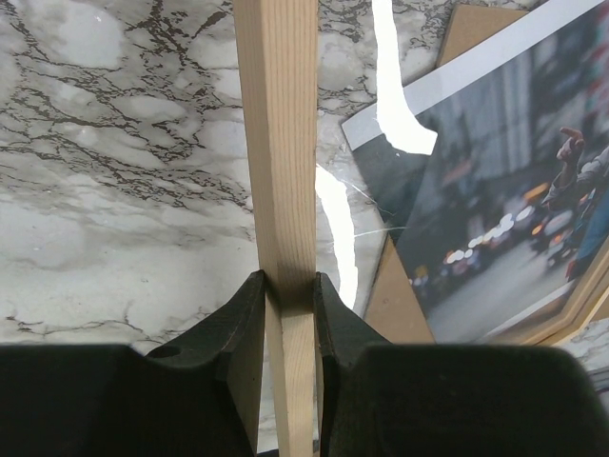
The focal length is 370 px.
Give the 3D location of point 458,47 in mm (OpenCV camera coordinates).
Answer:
(72, -88, 176)

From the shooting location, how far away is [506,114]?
8.19 inches

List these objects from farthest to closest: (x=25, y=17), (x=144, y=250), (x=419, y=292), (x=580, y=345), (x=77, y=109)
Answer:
1. (x=580, y=345)
2. (x=419, y=292)
3. (x=144, y=250)
4. (x=77, y=109)
5. (x=25, y=17)

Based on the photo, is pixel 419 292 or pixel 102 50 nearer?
pixel 102 50

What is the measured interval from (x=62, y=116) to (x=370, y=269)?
0.631 feet

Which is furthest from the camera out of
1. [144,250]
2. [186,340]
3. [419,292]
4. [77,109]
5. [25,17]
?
[419,292]

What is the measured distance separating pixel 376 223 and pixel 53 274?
0.580 feet

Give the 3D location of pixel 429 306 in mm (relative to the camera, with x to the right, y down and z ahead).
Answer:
(99, 59, 302)

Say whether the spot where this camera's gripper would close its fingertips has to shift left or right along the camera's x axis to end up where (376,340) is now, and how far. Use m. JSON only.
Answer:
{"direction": "right", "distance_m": 0.022}

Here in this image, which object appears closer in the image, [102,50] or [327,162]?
[102,50]

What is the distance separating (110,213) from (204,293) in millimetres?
72

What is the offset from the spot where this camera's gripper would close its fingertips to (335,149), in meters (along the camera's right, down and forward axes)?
(0.021, -0.062, 0.042)

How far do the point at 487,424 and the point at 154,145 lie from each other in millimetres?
162

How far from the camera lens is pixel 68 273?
7.23 inches

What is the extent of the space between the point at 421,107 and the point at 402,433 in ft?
0.595

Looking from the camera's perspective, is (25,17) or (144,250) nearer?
(25,17)

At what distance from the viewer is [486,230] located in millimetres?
267

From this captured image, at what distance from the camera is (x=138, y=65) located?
0.141 metres

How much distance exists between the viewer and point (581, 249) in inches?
13.05

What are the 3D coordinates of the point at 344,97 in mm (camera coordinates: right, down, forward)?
(18, -64, 176)

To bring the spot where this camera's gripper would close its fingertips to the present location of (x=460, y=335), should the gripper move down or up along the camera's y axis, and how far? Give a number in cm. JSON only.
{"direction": "down", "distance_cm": 7.8}

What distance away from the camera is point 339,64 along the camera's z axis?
16.6 centimetres

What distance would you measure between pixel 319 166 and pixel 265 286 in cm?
7.7

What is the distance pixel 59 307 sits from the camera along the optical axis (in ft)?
0.635

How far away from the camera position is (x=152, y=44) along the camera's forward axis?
0.138 m

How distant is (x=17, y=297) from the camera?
0.182 meters

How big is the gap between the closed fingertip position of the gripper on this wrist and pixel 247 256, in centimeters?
7.1
